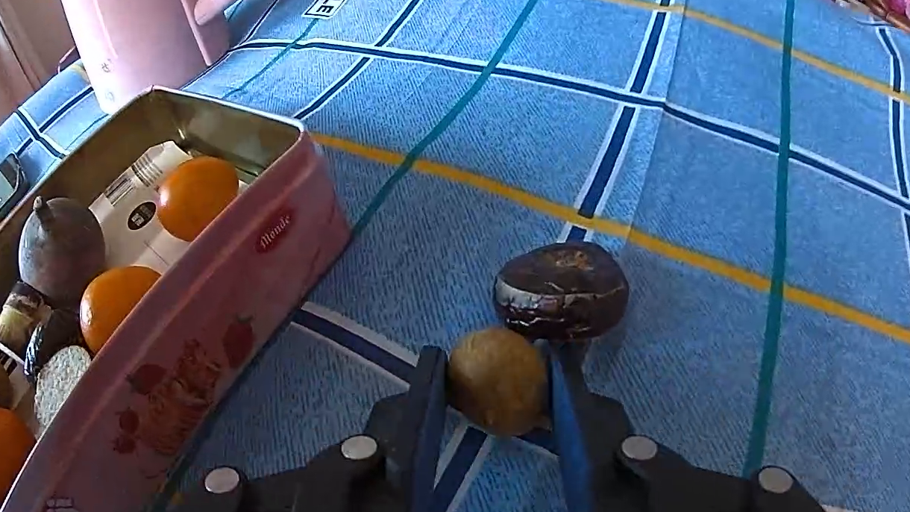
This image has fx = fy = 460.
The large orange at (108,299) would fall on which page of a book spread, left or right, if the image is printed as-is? left
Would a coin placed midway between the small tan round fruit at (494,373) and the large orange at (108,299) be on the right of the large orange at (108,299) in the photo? yes
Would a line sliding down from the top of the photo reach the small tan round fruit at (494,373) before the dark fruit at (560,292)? no
